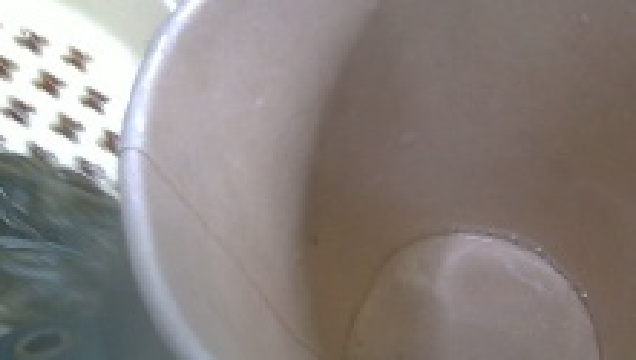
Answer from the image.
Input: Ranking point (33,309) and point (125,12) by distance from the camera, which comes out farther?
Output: point (125,12)
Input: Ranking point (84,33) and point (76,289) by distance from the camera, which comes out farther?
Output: point (84,33)
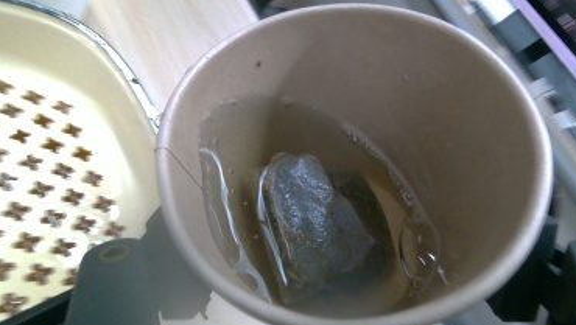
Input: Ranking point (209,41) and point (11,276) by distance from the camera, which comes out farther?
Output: point (209,41)
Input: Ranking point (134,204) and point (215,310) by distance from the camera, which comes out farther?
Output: point (215,310)
